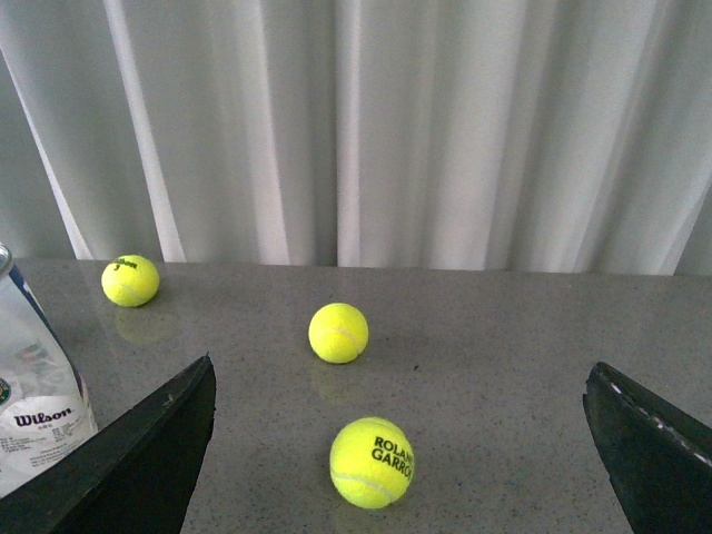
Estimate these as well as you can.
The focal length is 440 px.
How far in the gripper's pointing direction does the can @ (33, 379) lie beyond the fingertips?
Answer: 13.1cm from the fingertips.
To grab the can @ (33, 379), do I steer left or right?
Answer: Left for the can @ (33, 379).
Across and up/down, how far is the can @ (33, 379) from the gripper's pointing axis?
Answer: It's 21.3cm left and 12.9cm down in the gripper's frame.
